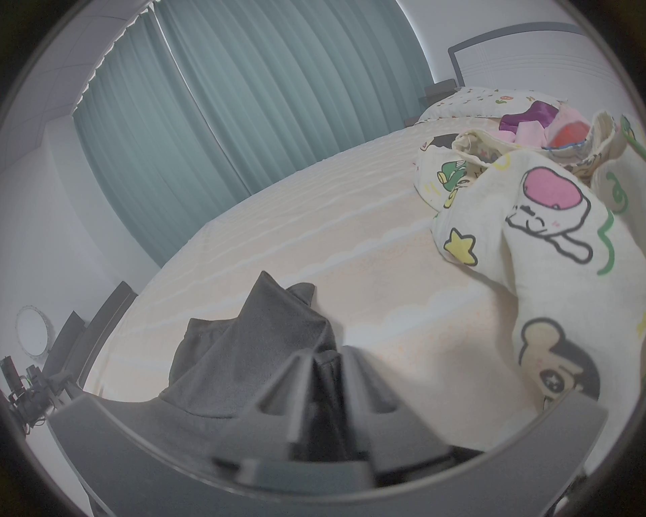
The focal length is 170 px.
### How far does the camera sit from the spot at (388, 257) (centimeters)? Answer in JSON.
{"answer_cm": 13.4}

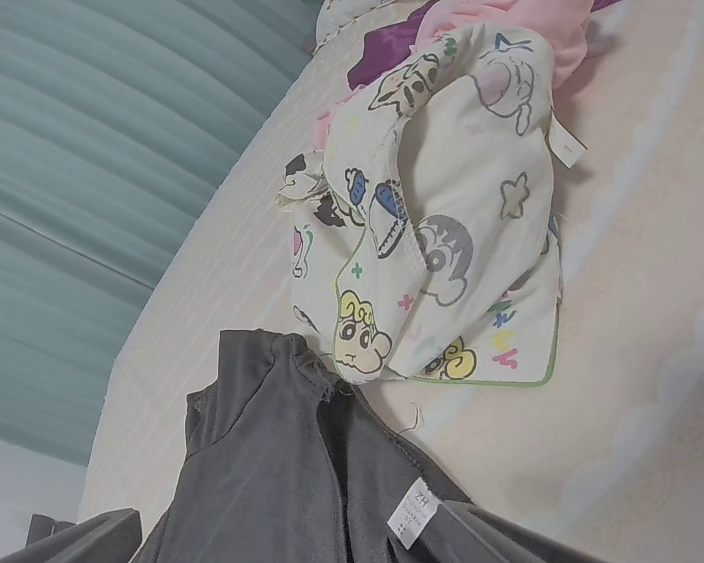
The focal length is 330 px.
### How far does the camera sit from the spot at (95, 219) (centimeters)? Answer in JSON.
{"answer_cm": 121.1}

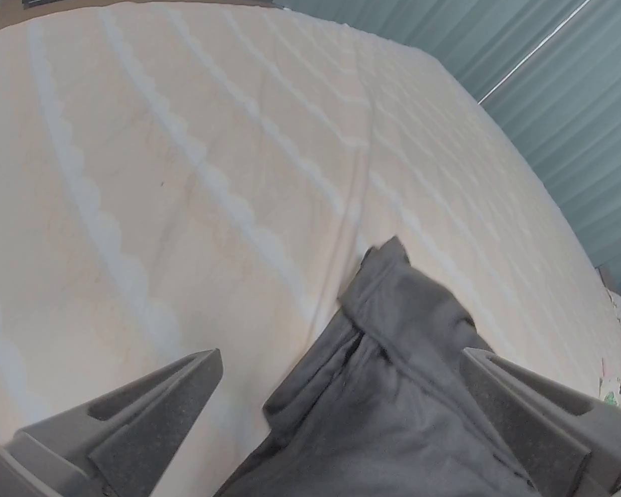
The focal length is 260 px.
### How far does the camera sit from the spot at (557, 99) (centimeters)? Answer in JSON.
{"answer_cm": 83.1}

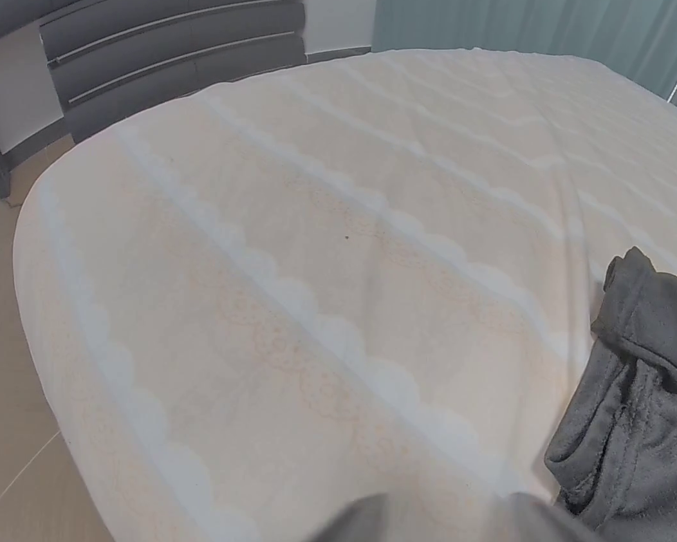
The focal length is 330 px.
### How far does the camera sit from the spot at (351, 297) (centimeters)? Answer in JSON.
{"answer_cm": 15.1}

